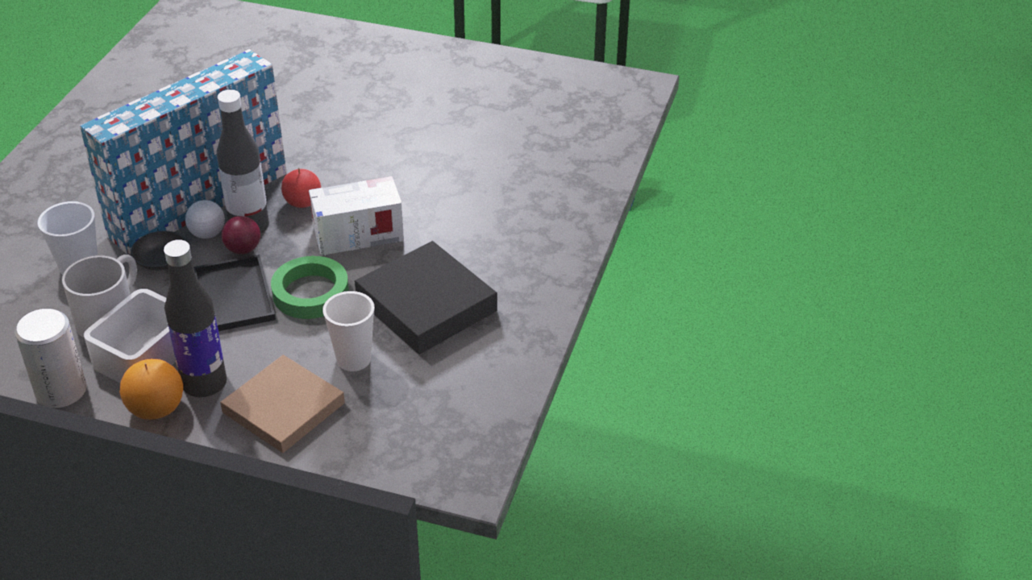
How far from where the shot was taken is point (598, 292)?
11.057 feet

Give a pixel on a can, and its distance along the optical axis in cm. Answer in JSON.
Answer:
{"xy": [51, 358], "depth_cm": 175.6}

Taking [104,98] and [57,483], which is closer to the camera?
[57,483]

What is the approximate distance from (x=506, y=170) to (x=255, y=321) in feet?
1.634

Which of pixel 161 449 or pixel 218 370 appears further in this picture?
pixel 218 370

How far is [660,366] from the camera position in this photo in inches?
125.28

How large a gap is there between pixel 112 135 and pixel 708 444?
155.2 centimetres

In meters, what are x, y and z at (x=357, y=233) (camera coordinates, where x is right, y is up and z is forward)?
(-0.232, 0.083, 2.041)

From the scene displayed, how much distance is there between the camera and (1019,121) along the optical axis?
12.847 ft

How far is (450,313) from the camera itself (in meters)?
1.904

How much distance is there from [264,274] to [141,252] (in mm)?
194

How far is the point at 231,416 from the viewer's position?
1800mm

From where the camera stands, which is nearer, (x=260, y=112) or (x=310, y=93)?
(x=260, y=112)

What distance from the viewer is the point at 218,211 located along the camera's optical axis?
2.053 meters

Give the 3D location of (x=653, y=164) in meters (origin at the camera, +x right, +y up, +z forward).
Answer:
(0.370, 0.337, 3.757)

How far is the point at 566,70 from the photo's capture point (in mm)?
2422

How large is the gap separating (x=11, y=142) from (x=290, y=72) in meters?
1.721

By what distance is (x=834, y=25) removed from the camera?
4.295m
